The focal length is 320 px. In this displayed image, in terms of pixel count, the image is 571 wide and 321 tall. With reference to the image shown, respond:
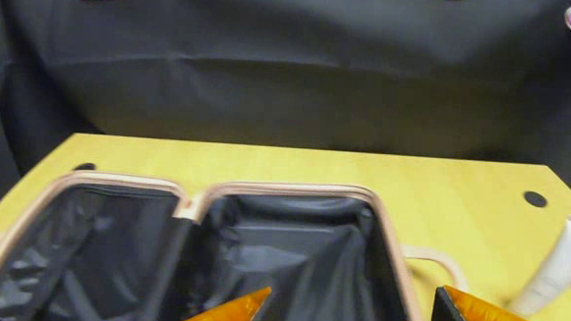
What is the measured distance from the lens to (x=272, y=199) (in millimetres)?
386

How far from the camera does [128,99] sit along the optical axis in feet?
1.907

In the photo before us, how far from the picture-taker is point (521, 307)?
0.251 metres

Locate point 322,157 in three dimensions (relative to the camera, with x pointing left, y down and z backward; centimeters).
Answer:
(-6.9, -0.6, -58.4)

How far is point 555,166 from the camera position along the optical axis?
54.5 cm

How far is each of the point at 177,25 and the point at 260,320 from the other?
546 millimetres

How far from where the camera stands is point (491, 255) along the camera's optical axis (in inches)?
13.81

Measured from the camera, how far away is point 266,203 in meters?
0.389

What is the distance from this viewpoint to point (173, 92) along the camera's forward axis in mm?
566

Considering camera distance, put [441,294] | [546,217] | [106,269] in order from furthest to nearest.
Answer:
[546,217], [106,269], [441,294]

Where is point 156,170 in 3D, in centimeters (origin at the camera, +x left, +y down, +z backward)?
(23.5, 1.8, -53.7)

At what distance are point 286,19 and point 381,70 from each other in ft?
0.620

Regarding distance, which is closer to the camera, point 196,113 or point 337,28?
point 337,28

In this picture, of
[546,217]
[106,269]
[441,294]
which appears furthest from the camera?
[546,217]

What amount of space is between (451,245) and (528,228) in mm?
163

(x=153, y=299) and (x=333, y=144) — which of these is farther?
(x=333, y=144)

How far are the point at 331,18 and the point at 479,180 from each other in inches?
17.08

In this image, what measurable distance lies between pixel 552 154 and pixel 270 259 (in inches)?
26.57

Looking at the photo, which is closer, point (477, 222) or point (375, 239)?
point (375, 239)

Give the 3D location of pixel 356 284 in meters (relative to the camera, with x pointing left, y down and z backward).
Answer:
(-0.072, 0.157, -0.318)

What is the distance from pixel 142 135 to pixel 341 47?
1.478ft

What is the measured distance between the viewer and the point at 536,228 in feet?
1.265

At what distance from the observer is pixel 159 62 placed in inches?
21.00
